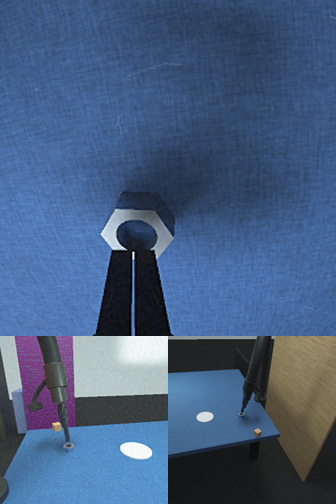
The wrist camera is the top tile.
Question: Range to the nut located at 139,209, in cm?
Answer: 13.6 cm.

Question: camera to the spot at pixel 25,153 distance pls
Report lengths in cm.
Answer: 14.5 cm.

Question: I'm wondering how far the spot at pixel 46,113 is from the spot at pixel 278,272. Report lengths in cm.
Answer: 16.5 cm.

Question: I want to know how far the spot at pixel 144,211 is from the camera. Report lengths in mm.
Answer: 136 mm.

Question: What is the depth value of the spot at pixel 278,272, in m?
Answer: 0.173 m.

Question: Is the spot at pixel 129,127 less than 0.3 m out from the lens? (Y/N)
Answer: Y.

